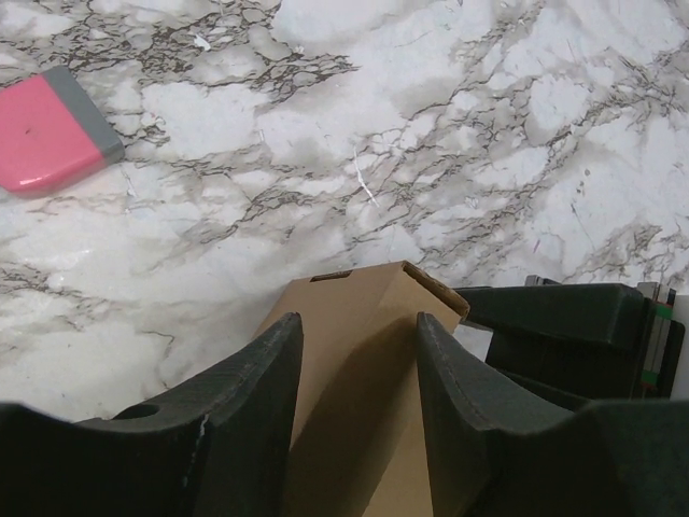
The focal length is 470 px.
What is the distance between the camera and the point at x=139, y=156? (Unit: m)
0.244 meters

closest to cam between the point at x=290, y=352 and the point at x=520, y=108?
The point at x=290, y=352

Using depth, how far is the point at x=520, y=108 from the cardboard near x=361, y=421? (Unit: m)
0.286 meters

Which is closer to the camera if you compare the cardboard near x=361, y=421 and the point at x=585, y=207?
The cardboard near x=361, y=421

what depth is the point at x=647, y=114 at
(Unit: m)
0.396 meters

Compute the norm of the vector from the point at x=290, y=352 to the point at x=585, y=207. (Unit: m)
0.319 meters

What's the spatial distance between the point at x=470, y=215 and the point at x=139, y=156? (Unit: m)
0.206 meters

